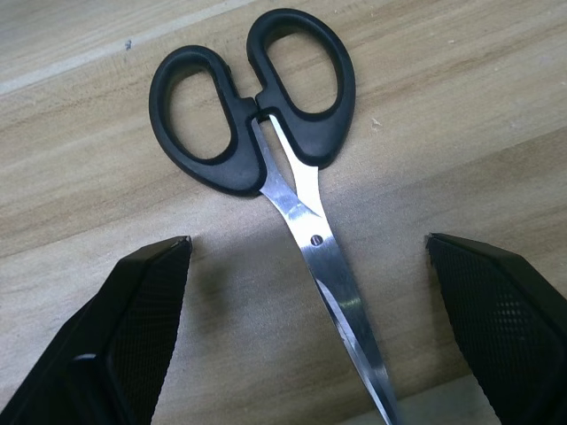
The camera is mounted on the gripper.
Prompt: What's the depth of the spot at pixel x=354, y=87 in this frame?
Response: 0.112 meters.

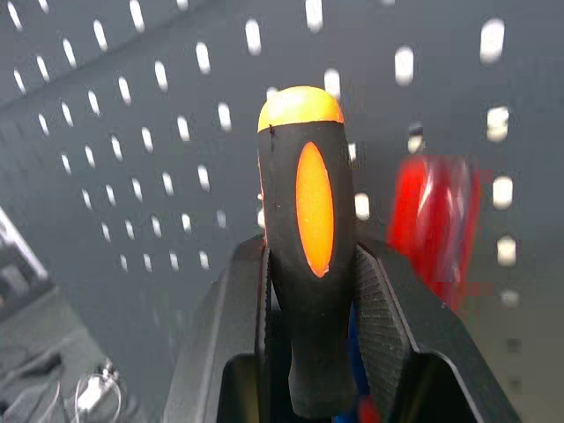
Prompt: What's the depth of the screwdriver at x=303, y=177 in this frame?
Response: 0.078 meters.

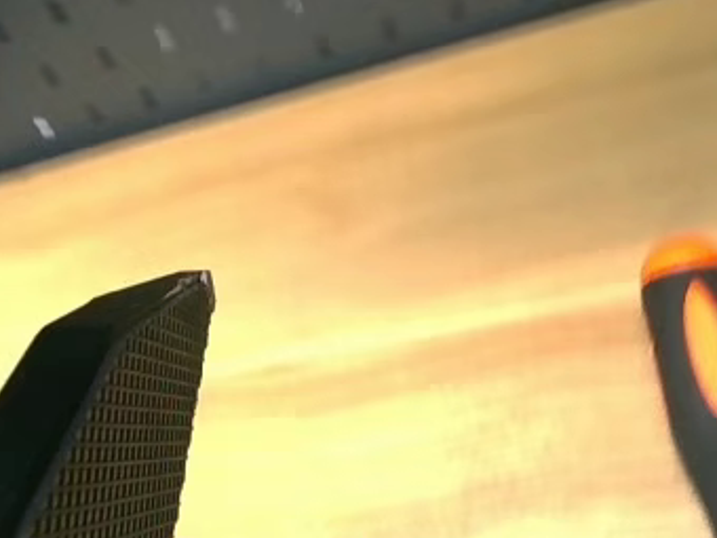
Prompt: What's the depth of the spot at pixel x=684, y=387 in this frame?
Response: 0.190 meters.

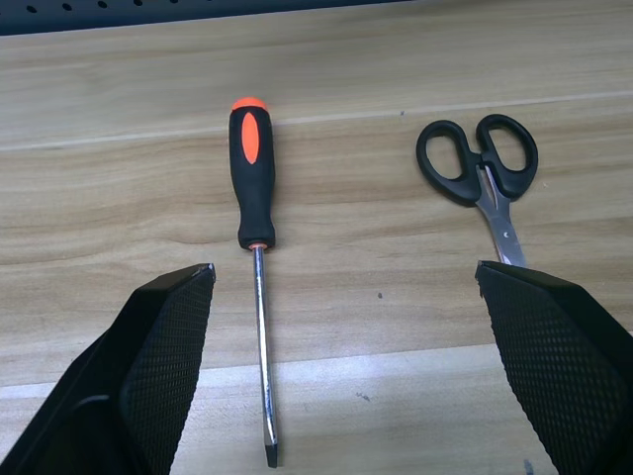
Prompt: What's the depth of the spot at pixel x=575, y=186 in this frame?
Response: 0.215 meters.

